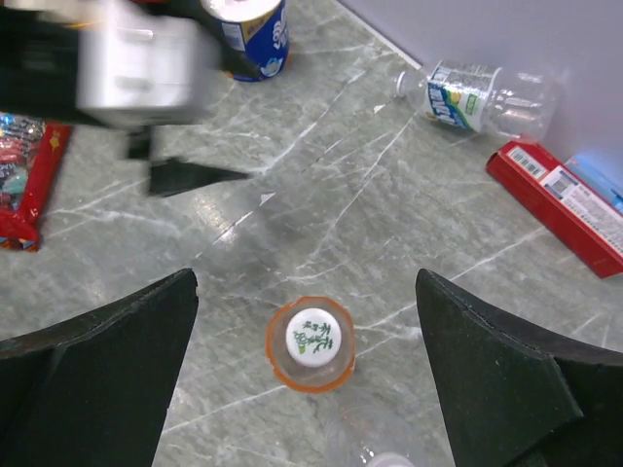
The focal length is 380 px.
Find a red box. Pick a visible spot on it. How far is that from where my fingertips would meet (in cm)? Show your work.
Where the fingertips would meet: pixel (304, 278), depth ≈ 14.9 cm
Red box: pixel (560, 204), depth ≈ 42.6 cm
Forward = object depth - fingertip depth = 42.6 - 14.9 = 27.7 cm
Right of the fingertips ≈ 27.7 cm
Down from the fingertips ≈ -4.8 cm
Straight-line distance = √(forward² + right² + down²) = √(27.7² + 27.7² + (-4.8)²) = 39.5 cm
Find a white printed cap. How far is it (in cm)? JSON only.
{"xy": [312, 337], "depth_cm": 20.1}
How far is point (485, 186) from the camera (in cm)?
47.8
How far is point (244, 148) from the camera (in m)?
0.50
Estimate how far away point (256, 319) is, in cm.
42.3
